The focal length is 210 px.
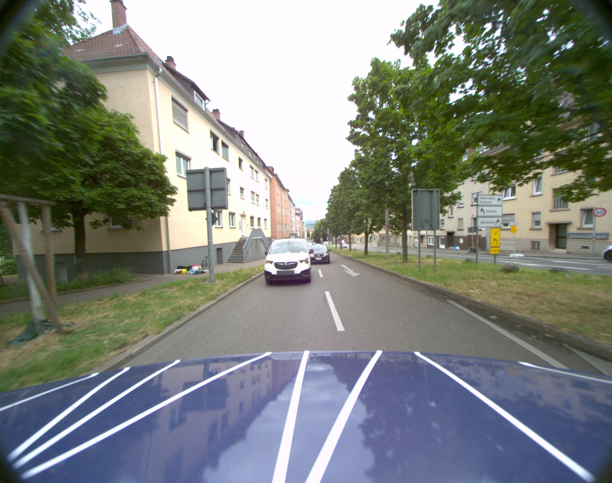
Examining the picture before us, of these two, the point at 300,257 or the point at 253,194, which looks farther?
the point at 253,194

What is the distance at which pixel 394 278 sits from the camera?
887cm

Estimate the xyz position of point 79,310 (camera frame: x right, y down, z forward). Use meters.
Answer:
(-5.67, 1.65, 5.35)

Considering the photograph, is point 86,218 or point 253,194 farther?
point 253,194

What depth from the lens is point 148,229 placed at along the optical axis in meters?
10.1

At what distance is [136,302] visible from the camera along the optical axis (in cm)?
591

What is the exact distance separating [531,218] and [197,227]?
90.8 ft

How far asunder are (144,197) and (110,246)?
554 centimetres

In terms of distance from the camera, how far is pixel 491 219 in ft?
32.4

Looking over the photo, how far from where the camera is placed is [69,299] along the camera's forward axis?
6629 mm

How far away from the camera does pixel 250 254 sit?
61.6ft

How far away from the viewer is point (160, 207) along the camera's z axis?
7.60m

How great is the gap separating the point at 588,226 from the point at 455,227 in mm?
14220

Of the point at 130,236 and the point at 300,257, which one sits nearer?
the point at 300,257

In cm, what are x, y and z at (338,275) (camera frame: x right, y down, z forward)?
(153, 154, 1053)

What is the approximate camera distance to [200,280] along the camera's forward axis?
9.97 metres

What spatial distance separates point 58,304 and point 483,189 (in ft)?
111

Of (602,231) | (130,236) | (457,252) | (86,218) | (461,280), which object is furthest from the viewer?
(457,252)

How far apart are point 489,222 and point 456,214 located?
75.7 feet

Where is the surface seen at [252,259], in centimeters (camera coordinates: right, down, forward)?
(-490, 138, 1925)

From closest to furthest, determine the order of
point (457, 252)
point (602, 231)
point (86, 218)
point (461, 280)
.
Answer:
point (86, 218), point (461, 280), point (602, 231), point (457, 252)

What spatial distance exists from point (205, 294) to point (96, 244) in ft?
27.1

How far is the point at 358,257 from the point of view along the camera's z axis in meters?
17.8
